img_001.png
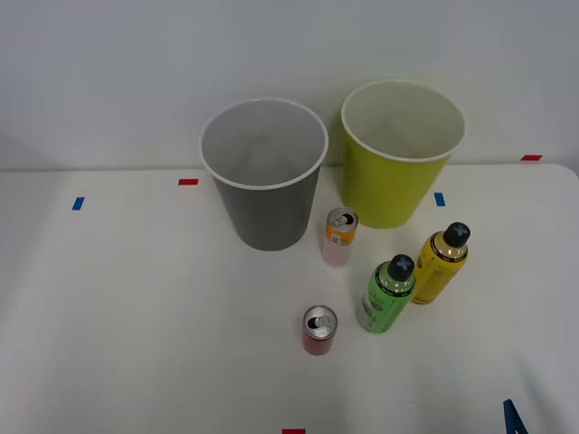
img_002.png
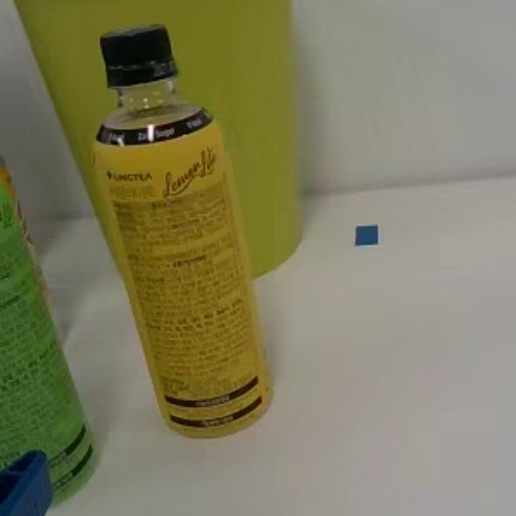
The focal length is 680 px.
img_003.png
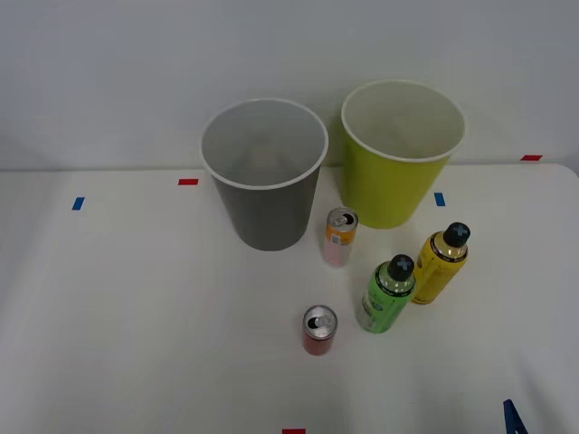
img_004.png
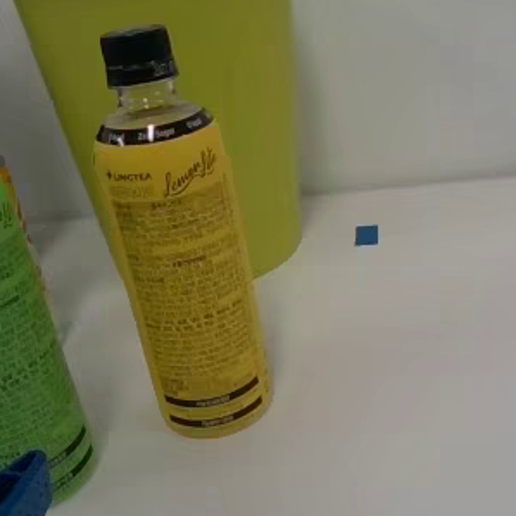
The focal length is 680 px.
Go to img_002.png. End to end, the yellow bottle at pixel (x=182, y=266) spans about 0.206m.
